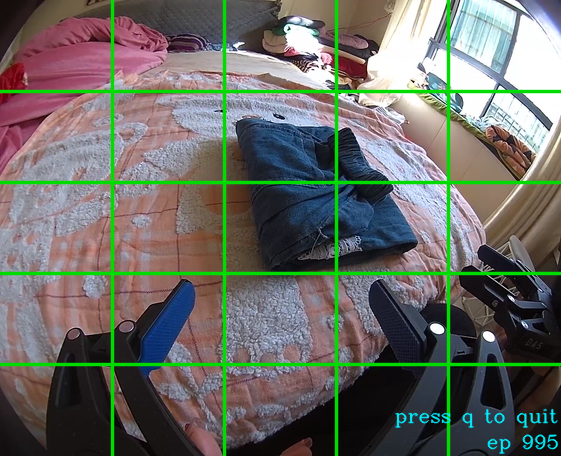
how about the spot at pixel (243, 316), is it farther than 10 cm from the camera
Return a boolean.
True
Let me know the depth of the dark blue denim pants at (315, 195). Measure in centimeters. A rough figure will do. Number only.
16
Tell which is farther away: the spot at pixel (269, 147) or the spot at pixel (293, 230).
spot at pixel (269, 147)
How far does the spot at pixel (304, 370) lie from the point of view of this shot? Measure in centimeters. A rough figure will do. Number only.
14
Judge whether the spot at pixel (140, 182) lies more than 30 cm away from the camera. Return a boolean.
False
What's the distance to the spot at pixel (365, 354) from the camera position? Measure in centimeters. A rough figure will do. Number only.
17
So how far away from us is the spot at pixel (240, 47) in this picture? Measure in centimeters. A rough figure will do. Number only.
145
